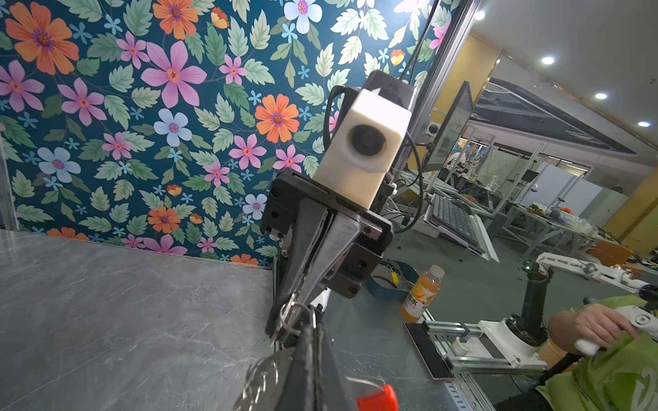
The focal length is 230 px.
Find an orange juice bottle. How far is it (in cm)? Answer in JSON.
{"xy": [428, 284], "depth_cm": 73.2}
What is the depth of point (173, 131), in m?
0.606
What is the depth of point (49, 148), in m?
0.573
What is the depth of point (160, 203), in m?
0.684
